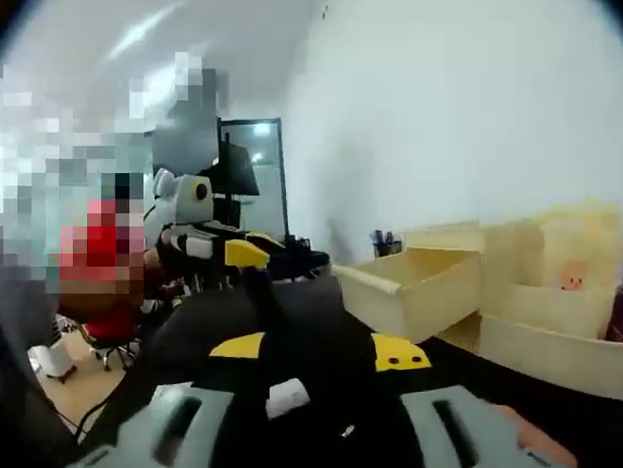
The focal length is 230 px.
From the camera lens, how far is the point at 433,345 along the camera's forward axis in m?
0.237

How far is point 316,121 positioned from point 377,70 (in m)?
0.736

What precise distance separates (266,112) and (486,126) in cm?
255.7

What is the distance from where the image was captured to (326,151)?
128.5cm

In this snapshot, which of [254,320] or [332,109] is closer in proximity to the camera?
[254,320]

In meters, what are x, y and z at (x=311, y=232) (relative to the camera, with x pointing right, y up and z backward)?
(0.000, 0.013, -1.749)

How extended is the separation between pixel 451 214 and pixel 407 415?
0.588 m

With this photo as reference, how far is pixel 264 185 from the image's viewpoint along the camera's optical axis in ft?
8.317

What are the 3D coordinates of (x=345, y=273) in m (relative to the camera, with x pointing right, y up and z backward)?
(0.038, -0.045, -0.255)

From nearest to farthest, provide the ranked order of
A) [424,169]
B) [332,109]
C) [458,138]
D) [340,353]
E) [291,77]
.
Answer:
1. [340,353]
2. [458,138]
3. [424,169]
4. [332,109]
5. [291,77]

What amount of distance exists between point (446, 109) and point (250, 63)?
1.861 meters

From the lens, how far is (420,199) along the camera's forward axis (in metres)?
0.627

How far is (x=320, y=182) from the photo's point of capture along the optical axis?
1448 mm

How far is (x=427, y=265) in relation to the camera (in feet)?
0.880

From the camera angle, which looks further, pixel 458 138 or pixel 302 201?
pixel 302 201

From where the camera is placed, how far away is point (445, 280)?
16.9cm

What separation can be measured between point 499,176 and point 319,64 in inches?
53.24

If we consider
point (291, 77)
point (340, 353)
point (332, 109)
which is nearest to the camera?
point (340, 353)

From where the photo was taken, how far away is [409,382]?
0.058 meters

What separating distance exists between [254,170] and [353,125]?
179.4cm

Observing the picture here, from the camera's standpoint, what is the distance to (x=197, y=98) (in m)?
0.620

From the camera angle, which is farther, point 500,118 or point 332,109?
point 332,109

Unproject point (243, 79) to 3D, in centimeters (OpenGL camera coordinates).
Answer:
(-68.6, 149.1, -180.0)
